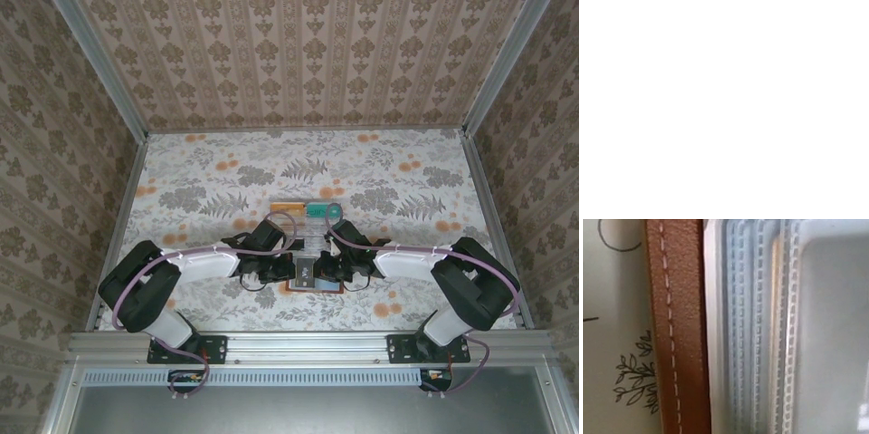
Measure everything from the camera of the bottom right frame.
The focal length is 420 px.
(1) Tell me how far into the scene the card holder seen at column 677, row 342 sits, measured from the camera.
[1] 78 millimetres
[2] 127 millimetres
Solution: 1
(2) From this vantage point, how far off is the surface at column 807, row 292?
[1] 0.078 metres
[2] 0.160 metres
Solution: 1
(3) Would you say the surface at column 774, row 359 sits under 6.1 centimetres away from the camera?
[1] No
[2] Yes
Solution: 1
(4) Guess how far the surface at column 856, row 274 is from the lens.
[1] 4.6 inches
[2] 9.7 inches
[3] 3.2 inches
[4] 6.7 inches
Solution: 3
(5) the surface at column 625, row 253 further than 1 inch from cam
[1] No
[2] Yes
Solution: 2
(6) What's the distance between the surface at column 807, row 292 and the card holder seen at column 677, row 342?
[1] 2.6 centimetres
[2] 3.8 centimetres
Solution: 1
